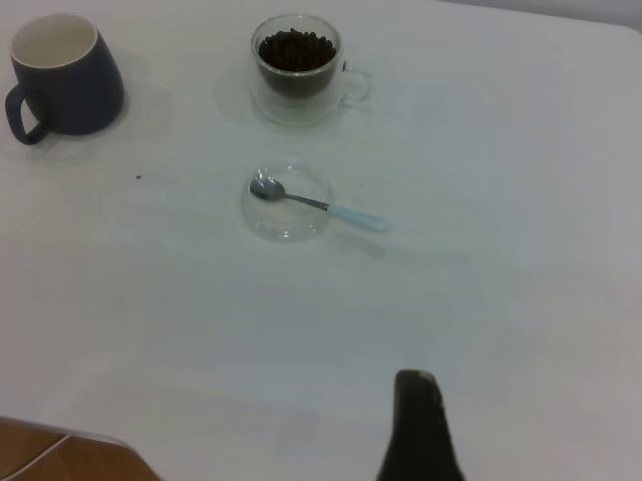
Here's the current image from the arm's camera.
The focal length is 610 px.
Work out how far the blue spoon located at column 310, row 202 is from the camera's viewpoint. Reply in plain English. The blue spoon located at column 310, row 202 lies at roughly 22.6 inches from the camera.
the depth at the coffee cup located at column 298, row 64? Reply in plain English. The distance from the camera to the coffee cup located at column 298, row 64 is 23.2 inches.
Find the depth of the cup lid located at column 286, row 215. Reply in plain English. The cup lid located at column 286, row 215 sits 22.3 inches from the camera.
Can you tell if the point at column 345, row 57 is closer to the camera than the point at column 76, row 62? No.
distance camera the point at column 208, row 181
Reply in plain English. Along the camera's viewing axis, the point at column 208, row 181 is 23.0 inches out.
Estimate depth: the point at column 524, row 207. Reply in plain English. The camera's distance to the point at column 524, row 207 comes out to 22.6 inches.
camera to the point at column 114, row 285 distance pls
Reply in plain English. Relative to the camera, the point at column 114, row 285 sits at a depth of 20.7 inches.
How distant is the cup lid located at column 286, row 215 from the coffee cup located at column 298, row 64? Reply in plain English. Straight-line distance, the coffee cup located at column 298, row 64 to the cup lid located at column 286, row 215: 5.9 inches.
